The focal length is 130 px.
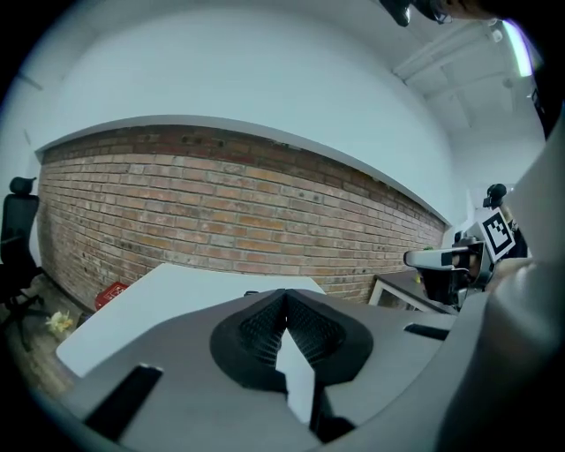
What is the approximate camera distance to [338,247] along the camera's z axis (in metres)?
0.742

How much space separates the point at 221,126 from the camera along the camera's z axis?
0.464 m

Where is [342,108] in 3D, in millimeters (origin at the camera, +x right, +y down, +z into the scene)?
(305, -597, 511)

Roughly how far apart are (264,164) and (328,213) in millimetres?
418

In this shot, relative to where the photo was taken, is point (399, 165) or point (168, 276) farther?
point (399, 165)

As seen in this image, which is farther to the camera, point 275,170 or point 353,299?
point 353,299

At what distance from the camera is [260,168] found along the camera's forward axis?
0.591m

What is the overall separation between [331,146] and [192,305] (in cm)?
80.6

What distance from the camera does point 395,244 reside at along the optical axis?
0.900 meters

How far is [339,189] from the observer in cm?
70.5

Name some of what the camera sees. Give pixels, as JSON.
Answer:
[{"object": "table", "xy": [159, 297]}]

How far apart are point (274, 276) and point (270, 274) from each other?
0.027 metres

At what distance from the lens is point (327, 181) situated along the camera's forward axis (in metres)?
0.681

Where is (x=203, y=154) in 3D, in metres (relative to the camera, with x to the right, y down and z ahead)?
(-0.363, -0.324, 0.516)

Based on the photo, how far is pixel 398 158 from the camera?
643 millimetres

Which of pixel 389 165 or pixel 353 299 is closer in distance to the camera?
pixel 389 165

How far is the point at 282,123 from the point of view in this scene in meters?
0.458

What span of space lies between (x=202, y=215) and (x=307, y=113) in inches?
25.67
